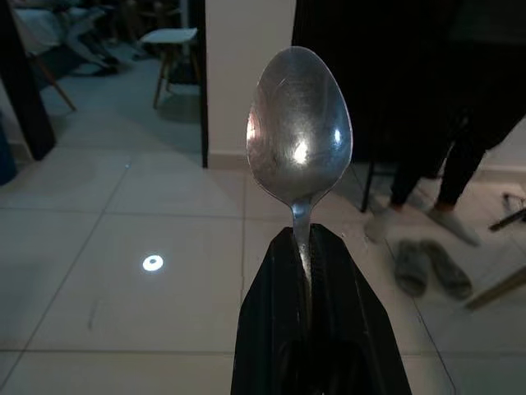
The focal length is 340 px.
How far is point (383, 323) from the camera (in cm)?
7.1
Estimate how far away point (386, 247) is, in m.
1.227
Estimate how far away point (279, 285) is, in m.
0.073
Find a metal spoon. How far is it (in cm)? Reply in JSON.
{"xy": [301, 123], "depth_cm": 11.6}
